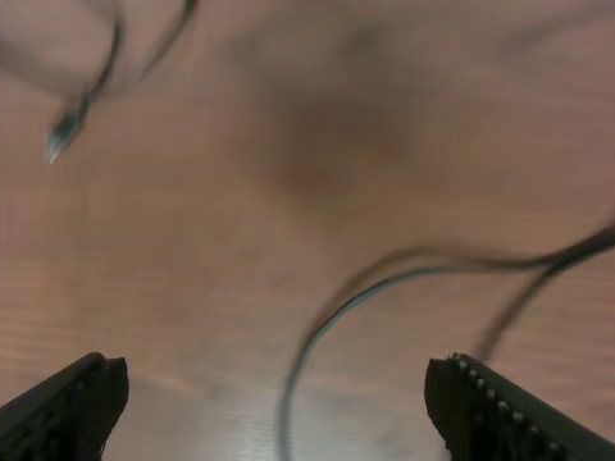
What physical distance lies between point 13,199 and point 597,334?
1.317ft

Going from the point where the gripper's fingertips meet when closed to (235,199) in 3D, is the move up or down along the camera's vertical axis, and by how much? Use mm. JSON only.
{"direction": "up", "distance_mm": 55}

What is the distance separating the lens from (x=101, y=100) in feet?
0.98

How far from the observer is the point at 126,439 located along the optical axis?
0.27m

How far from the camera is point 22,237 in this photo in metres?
0.29

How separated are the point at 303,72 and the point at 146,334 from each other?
0.690 ft

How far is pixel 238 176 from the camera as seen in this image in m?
0.28

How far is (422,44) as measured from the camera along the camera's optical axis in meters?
0.29

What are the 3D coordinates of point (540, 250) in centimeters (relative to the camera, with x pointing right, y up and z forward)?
(14.4, -1.2, 26.8)

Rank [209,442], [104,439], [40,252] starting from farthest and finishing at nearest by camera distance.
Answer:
[40,252] > [209,442] > [104,439]

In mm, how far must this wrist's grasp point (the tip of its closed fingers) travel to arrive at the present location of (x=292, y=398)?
184

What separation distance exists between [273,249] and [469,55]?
185 millimetres

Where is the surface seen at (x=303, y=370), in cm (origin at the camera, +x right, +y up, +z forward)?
(-0.3, -9.0, 26.6)

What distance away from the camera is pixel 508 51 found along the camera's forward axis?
0.28 m

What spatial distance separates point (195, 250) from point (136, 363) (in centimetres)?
8.5

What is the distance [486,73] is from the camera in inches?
11.19

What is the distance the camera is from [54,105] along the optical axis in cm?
29.9

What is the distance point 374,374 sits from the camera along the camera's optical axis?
10.37 inches

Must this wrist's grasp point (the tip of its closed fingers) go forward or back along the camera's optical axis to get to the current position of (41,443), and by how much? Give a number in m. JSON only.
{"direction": "back", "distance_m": 0.029}

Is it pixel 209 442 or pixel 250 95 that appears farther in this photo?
pixel 250 95

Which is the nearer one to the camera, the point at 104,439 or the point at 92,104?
the point at 104,439

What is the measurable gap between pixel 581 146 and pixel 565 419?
0.26 meters

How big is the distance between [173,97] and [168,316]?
0.510ft

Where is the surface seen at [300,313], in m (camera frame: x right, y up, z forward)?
(-0.005, -0.054, 0.270)

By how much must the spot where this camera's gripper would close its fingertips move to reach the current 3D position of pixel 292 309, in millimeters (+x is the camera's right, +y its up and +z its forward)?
(-2, -17, 176)

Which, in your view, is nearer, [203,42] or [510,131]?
[510,131]

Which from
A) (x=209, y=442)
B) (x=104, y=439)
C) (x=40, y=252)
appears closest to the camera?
(x=104, y=439)
